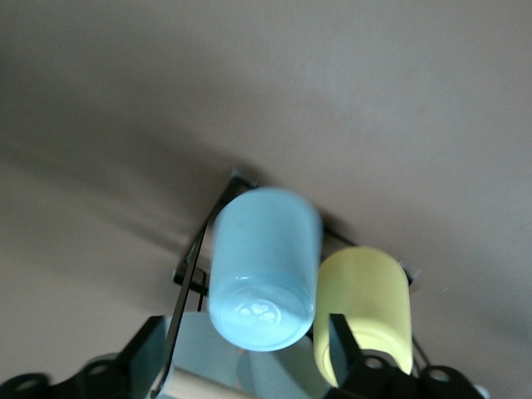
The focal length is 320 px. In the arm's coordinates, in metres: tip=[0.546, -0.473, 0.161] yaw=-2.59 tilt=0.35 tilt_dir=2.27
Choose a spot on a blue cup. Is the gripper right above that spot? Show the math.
Blue cup: at (262, 266)
Where the gripper would land: (248, 306)
Gap right in the picture ~ 0.008 m
Gap up in the picture ~ 0.019 m
Picture right, in the arm's axes = (cos(yaw), sin(yaw)) = (cos(-2.59), sin(-2.59)) = (-0.852, -0.524)
Picture up, in the arm's axes = (-sin(yaw), cos(yaw)) = (0.524, -0.852)
Move = gap right * picture right + gap up * picture up = 0.008 * (-0.852, -0.524) + 0.019 * (0.524, -0.852) = (0.003, -0.020) m
Goal = tip + move = (0.546, -0.473) + (0.003, -0.020) = (0.549, -0.493) m
Distance to move = sqrt(0.003**2 + (-0.020)**2) = 0.02022 m
Lined up (within 0.02 m)? 0.02022 >= 0.02, so no
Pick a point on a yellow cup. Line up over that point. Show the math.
Yellow cup: at (366, 307)
Where the gripper would land: (248, 306)
Gap right in the picture ~ 0.079 m
Gap up in the picture ~ -0.033 m
Picture right, in the arm's axes = (cos(yaw), sin(yaw)) = (cos(-2.59), sin(-2.59)) = (-0.852, -0.524)
Picture up, in the arm's axes = (-sin(yaw), cos(yaw)) = (0.524, -0.852)
Move = gap right * picture right + gap up * picture up = 0.079 * (-0.852, -0.524) + (-0.033) * (0.524, -0.852) = (-0.085, -0.013) m
Goal = tip + move = (0.546, -0.473) + (-0.085, -0.013) = (0.461, -0.486) m
Distance to move = sqrt((-0.085)**2 + (-0.013)**2) = 0.086 m
Lined up before moving (within 0.02 m)? 0.086 >= 0.02, so no
